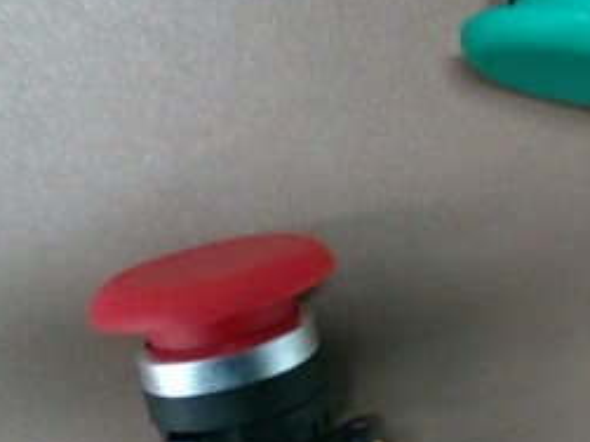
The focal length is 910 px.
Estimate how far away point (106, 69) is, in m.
0.152
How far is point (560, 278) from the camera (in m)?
0.174
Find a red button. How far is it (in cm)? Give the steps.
Location: (210, 299)
Edges: (100, 328), (331, 271)
Size in pixels = √((331 - 100)² + (328 - 271)²) = 238 px
Actual size ≈ 3.5 cm
Depth = focal length · actual size / size in pixels = 910 · 3.5 / 238 = 13.4 cm
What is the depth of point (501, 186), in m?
0.169
